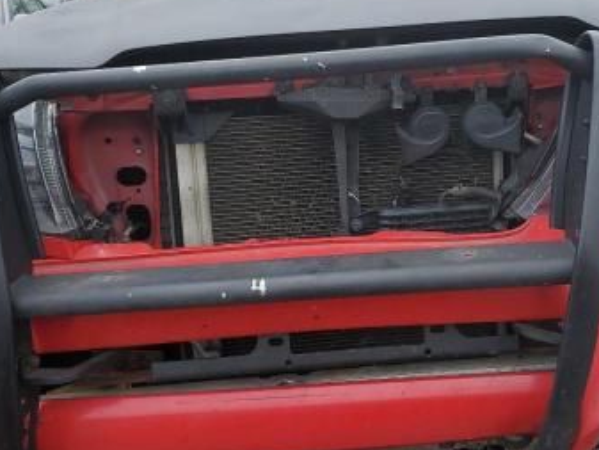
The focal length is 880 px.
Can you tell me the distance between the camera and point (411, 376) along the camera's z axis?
176 centimetres

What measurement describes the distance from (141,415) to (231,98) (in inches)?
27.6

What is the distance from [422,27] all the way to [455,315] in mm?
607

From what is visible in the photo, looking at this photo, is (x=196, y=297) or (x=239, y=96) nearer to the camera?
(x=196, y=297)

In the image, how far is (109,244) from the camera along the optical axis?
6.47ft

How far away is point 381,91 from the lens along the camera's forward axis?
6.27ft

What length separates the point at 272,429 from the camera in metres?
1.75

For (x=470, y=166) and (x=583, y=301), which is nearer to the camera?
(x=583, y=301)

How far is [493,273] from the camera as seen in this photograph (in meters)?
1.61

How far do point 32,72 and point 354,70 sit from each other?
757 mm

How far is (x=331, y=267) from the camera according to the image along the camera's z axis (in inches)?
66.4

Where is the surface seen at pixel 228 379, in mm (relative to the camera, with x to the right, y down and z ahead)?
(-146, 321, 1866)

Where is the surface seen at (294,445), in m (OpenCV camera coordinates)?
(-0.01, 0.43, 1.76)

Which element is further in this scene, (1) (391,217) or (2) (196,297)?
(1) (391,217)

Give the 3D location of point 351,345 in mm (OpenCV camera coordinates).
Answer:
(116, 267, 1959)

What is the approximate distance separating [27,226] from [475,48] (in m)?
0.96

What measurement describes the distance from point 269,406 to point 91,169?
719 millimetres

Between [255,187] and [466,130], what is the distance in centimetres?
50

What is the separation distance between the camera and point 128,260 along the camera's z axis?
6.02 ft

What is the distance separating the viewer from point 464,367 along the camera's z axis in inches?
70.3

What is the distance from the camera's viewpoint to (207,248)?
1854 mm
